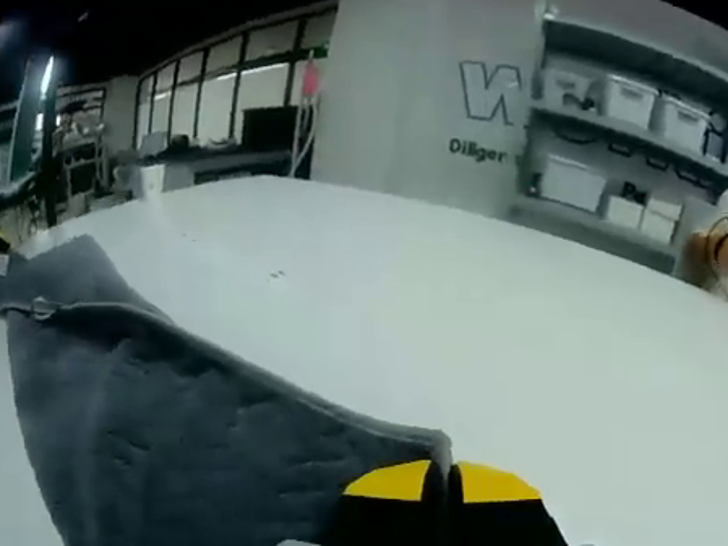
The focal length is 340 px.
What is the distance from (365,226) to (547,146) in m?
2.014

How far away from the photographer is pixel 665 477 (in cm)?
12.7

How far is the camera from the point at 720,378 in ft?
0.707

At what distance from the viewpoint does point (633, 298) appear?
1.349 ft

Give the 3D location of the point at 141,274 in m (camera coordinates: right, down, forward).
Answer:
(-0.279, -0.006, 0.363)

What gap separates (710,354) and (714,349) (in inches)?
1.14

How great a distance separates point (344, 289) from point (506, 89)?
2.366 m

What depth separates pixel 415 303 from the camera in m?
0.341

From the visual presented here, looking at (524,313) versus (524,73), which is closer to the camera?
(524,313)

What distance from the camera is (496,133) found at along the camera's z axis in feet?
7.144

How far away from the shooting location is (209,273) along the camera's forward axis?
0.377m

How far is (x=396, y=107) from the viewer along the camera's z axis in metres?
2.421

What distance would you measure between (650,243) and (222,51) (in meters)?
5.330

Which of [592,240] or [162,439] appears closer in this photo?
[162,439]

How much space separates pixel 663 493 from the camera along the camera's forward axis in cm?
11.6

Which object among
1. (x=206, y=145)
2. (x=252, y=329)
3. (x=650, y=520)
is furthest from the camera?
(x=206, y=145)

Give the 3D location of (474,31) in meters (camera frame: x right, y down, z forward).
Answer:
(0.699, -1.834, 2.003)

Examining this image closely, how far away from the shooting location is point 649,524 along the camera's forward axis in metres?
0.100

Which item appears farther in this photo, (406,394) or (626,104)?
(626,104)

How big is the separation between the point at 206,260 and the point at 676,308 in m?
0.731

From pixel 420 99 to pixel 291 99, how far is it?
6.070 feet

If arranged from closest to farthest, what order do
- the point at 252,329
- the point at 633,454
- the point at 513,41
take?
the point at 633,454, the point at 252,329, the point at 513,41

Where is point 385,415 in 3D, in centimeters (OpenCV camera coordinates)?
(1.1, 8.7, 19.7)
